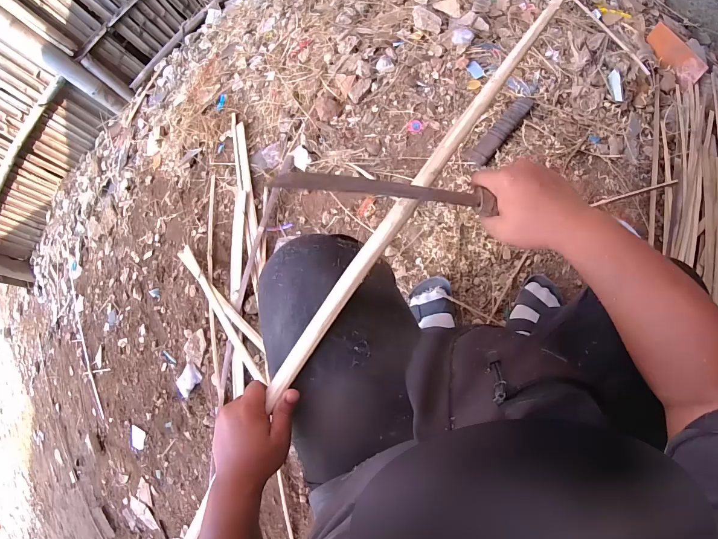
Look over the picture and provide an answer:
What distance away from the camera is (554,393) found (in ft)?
0.776

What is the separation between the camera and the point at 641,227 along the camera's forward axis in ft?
2.199

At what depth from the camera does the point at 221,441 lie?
362 millimetres

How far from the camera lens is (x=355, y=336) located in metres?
0.401

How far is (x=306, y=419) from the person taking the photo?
16.52 inches

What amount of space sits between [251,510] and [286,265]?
0.281m

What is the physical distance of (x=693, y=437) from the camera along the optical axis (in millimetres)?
176

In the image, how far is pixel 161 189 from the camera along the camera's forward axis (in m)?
1.136

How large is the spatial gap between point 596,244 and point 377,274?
0.243 metres

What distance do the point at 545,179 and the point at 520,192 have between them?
34 millimetres

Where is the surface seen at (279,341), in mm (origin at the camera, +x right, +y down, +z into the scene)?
(-93, 82, 417)

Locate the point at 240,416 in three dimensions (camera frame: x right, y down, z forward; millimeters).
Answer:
(-130, 153, 360)

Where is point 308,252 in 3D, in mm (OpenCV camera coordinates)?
(-58, -19, 424)

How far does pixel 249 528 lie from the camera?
1.055 ft

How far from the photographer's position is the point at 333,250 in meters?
0.424

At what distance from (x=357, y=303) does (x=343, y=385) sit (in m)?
0.091
